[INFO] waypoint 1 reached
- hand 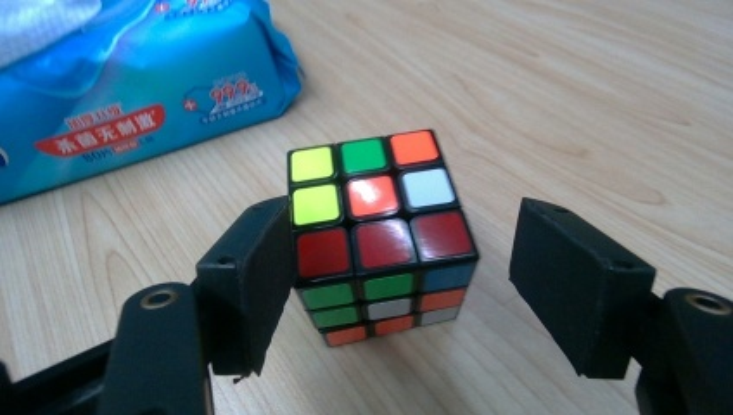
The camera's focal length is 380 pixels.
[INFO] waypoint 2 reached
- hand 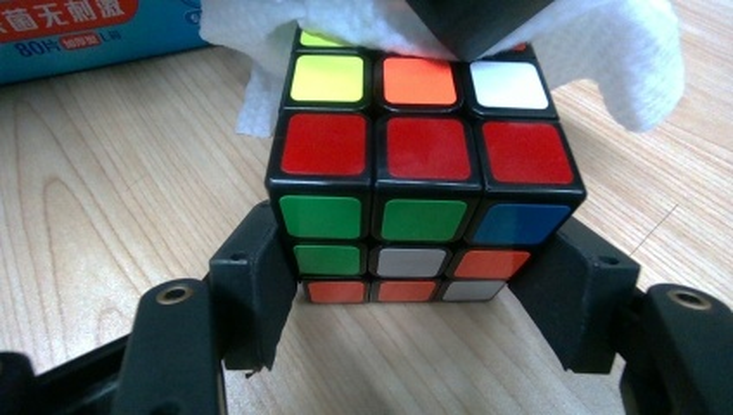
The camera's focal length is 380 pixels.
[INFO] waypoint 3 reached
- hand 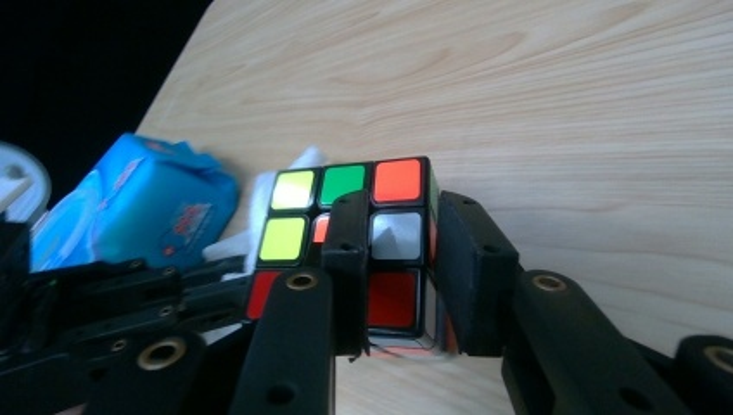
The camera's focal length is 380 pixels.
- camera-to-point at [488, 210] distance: 16 centimeters
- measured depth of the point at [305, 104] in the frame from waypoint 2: 6 centimeters
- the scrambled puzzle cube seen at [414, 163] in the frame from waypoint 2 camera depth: 6 centimeters
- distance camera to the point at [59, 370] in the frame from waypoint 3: 15 centimeters
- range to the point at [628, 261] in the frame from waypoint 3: 12 centimeters
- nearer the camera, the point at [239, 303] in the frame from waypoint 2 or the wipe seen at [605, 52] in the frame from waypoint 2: the point at [239, 303] in the frame from waypoint 2
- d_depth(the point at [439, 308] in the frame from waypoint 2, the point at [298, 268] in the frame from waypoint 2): 3 centimeters
